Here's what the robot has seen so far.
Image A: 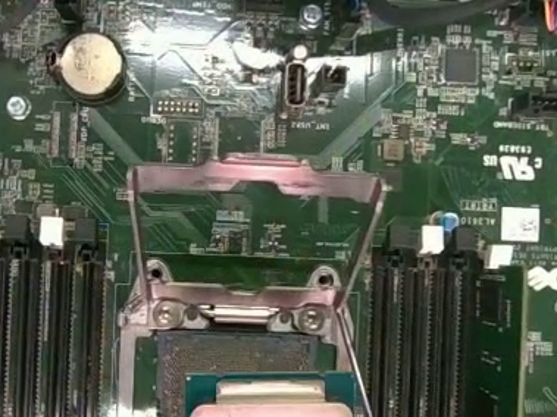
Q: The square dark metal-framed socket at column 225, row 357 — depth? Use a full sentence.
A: Seen from the camera, the square dark metal-framed socket at column 225, row 357 lies at a depth of 18.5 centimeters.
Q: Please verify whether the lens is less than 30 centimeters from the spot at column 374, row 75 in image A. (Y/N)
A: Y
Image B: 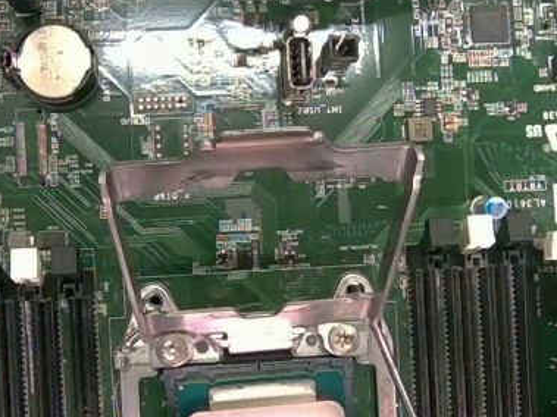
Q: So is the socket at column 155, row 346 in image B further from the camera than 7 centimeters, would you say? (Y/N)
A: Y
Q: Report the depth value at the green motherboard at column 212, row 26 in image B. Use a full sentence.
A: The distance between the lens and the green motherboard at column 212, row 26 in image B is 16.6 centimeters.
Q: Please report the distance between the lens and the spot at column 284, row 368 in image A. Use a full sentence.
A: The range from the camera to the spot at column 284, row 368 in image A is 18.7 centimeters.
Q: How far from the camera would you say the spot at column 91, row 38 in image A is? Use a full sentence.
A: The picture puts the spot at column 91, row 38 in image A at a depth of 18.5 centimeters.
